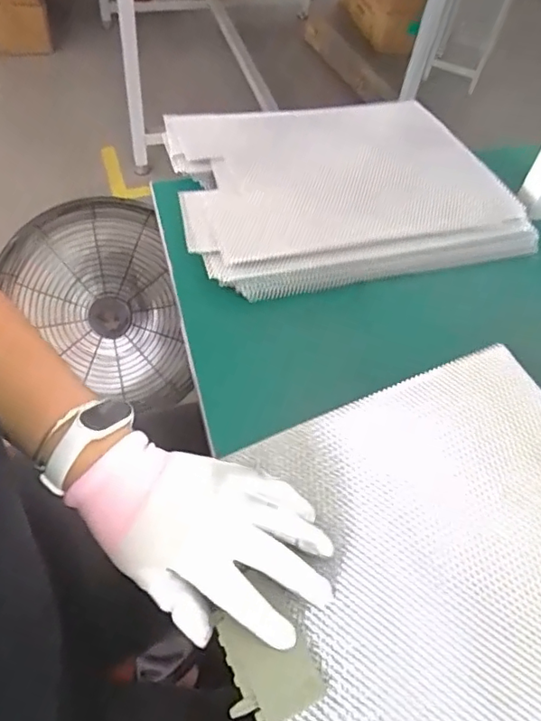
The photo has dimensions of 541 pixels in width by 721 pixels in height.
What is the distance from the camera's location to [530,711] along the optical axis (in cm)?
35.4

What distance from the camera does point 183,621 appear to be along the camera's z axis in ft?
1.214

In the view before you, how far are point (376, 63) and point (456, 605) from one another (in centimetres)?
231.7

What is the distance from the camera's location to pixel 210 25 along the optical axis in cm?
223.3

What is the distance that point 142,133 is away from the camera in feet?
5.363

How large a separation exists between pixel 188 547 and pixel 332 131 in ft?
1.712

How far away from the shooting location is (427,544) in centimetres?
41.4

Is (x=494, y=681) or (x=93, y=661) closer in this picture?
(x=494, y=681)

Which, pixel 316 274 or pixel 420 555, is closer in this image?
pixel 420 555

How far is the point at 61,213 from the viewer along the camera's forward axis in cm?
106.9

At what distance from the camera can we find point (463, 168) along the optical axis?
629 millimetres

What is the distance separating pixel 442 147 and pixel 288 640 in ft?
1.823

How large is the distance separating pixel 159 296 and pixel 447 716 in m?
0.868

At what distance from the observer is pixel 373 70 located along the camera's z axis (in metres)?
2.242

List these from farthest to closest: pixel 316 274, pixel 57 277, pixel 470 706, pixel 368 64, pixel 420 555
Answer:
1. pixel 368 64
2. pixel 57 277
3. pixel 316 274
4. pixel 420 555
5. pixel 470 706

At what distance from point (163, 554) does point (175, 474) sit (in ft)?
0.169

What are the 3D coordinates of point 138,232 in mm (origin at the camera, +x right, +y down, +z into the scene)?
(-257, -249, 1062)

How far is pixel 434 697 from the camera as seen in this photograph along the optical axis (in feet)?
1.179

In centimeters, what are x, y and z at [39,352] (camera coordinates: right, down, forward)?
(-17.2, -0.6, 41.0)

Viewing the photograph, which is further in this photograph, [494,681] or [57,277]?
[57,277]

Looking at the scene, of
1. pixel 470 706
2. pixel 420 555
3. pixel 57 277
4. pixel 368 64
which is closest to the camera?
pixel 470 706

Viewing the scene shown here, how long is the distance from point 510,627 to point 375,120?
0.571 meters

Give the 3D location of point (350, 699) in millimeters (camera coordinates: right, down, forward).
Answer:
(48, 205, 355)
